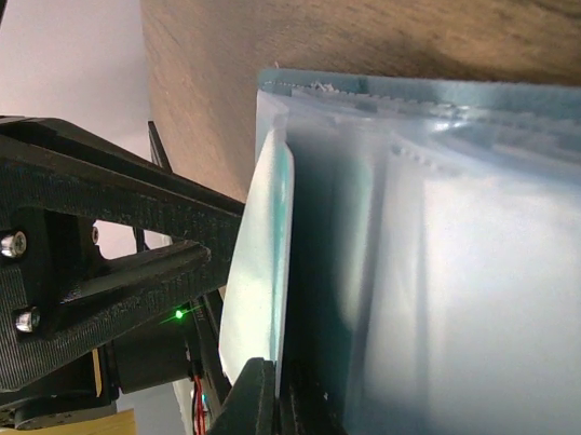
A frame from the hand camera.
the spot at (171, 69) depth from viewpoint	29 centimeters
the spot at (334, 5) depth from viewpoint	9 centimeters
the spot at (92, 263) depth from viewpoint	14 centimeters
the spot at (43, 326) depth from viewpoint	11 centimeters
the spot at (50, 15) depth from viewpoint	43 centimeters
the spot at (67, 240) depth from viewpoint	13 centimeters
